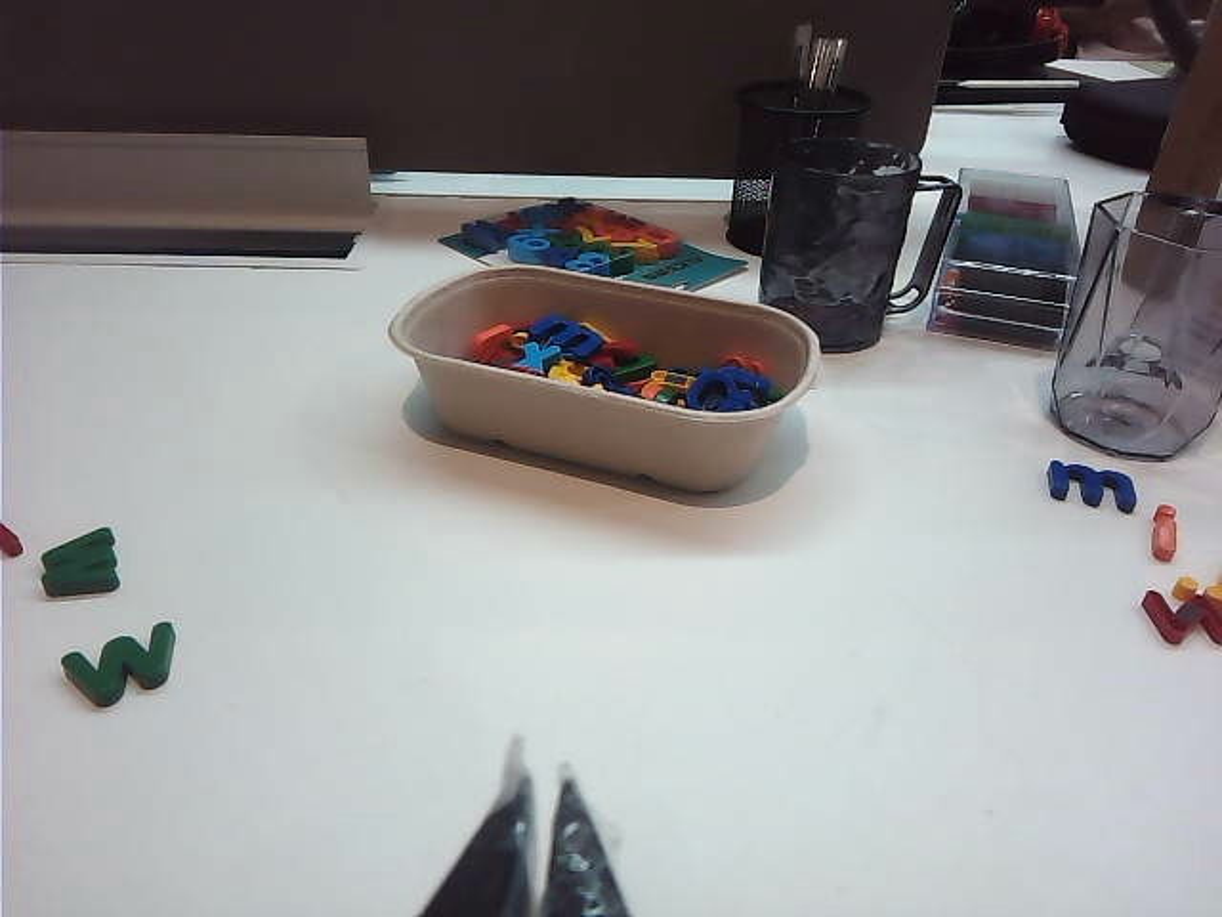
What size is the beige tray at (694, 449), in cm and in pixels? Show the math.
Actual span ≈ 16.9 cm
Edge pixels: (391, 339), (784, 408)
Apparent span = sqrt((784 - 391)^2 + (408 - 339)^2) = 399 px
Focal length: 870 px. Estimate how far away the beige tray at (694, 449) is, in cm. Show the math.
Depth = focal length * actual span / apparent span = 870 * 16.9 / 399 = 36.8 cm
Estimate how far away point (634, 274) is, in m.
0.57
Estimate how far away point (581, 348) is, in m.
0.42
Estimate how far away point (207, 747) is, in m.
0.26
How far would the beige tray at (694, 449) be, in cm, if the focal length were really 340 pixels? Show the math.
Depth = focal length * actual span / apparent span = 340 * 16.9 / 399 = 14.4 cm
